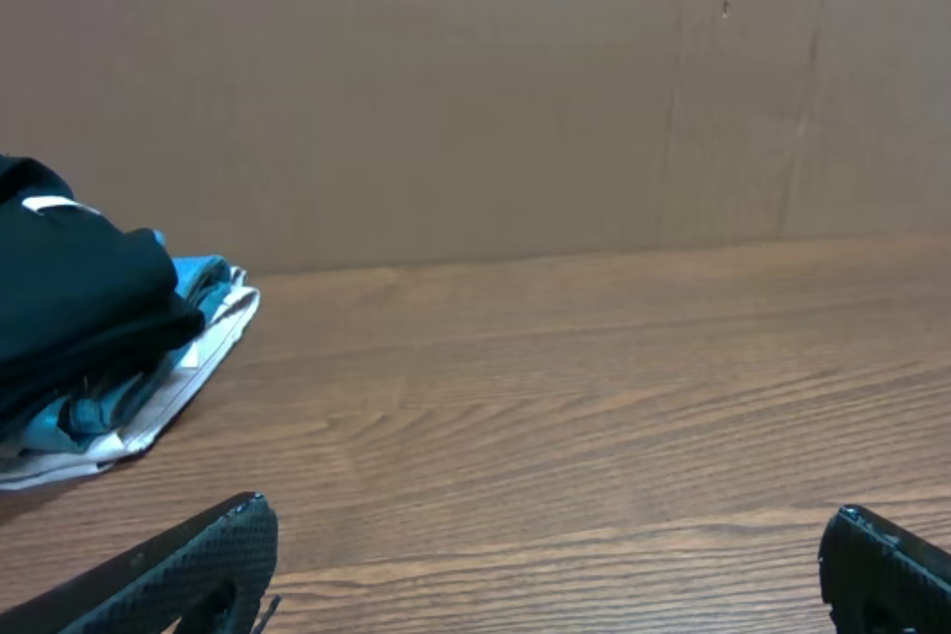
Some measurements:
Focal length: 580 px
[request] my fingertips and the white cloth near (31, 471), less than 0.8 metres apart?
[reply] Yes.
[request] how far do the fingers have to go forward to get to the black fabric near (82, 305)
(Unit: metres)
[reply] 0.210
[request] L/R offset to the black fabric near (82, 305) from the tips in metres?
[reply] 0.254 to the left
